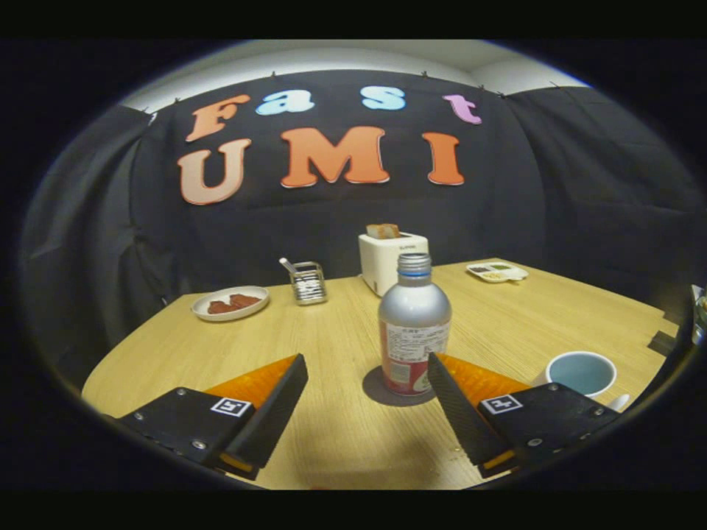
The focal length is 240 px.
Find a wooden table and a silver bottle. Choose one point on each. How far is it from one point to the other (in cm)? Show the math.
Wooden table: at (324, 338), depth ≈ 36.2 cm
Silver bottle: at (414, 323), depth ≈ 19.2 cm
Offset in the image plane ≈ 12.1 cm
Depth offset = 36.2 − 19.2 = 17.0 cm
Distance = √(offset in the image plane² + depth offset²) = √(12.1² + 17.0²) = 20.9 cm
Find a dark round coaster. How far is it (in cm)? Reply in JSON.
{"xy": [376, 389], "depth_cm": 23.9}
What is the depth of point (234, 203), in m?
0.625
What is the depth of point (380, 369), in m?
0.276
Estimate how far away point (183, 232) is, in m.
0.631
